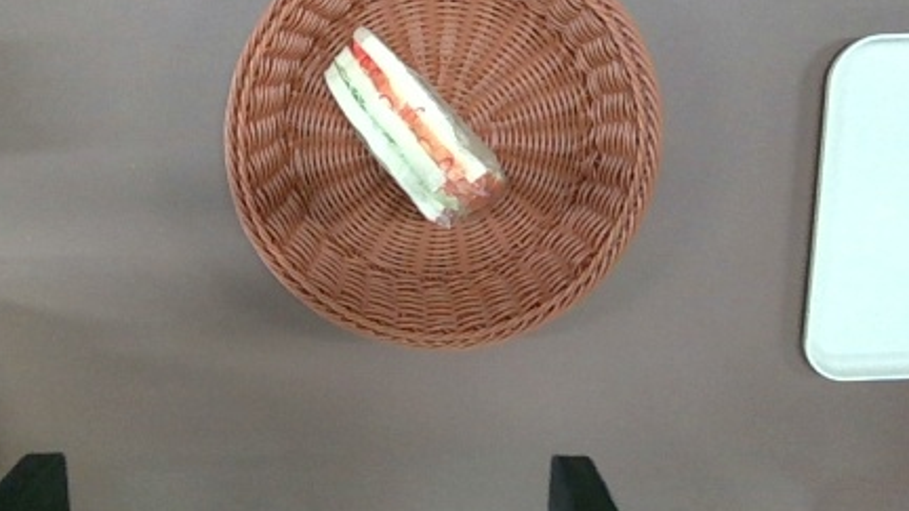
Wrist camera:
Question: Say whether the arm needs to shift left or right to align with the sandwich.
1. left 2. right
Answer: 2. right

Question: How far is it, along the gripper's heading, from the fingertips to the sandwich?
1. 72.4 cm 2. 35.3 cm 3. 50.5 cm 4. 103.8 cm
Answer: 2. 35.3 cm

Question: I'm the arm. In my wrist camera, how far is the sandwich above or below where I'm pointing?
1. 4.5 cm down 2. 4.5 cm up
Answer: 2. 4.5 cm up

